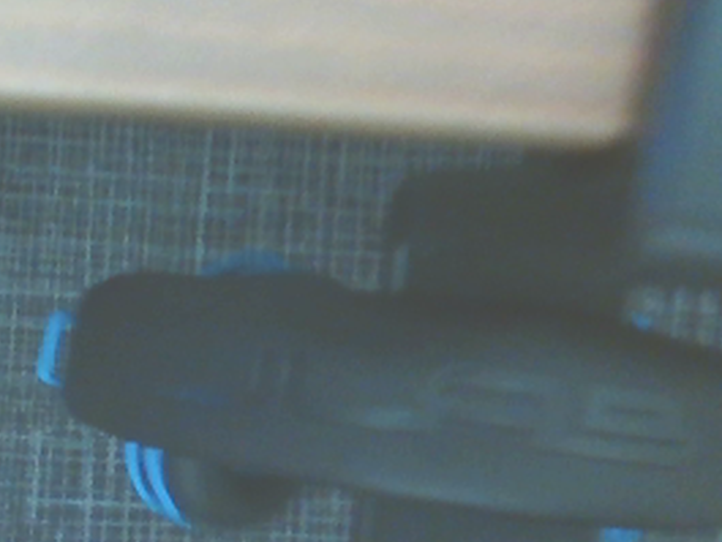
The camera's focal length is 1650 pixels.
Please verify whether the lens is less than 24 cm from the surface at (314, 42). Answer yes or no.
Yes.
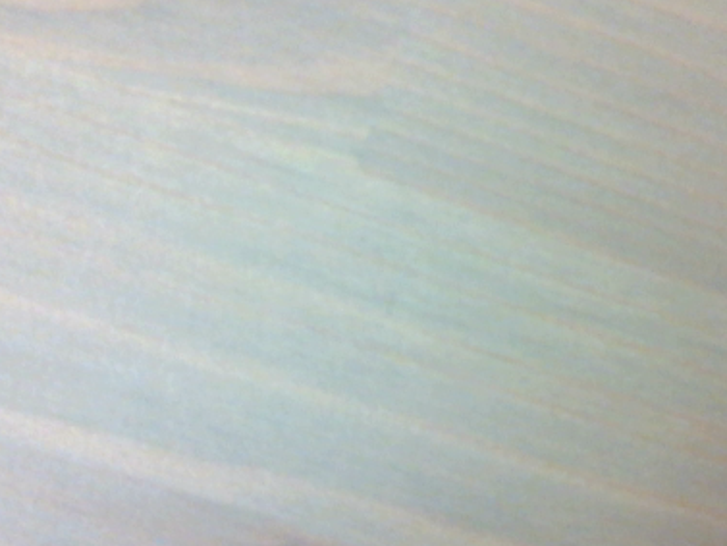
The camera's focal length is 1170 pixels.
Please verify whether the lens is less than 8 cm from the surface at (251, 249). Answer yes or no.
No.
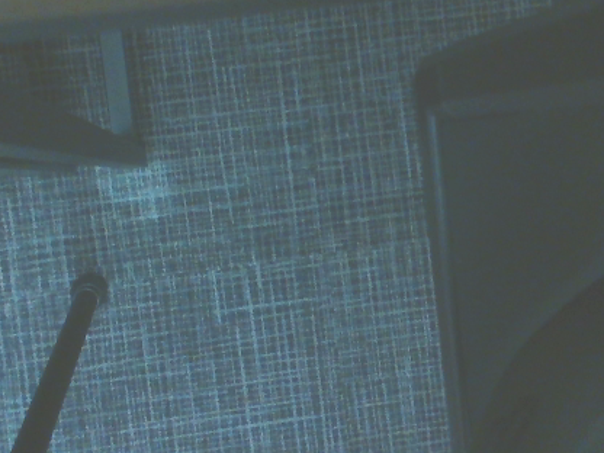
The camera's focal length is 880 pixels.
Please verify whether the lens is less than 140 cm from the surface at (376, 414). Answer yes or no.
Yes.
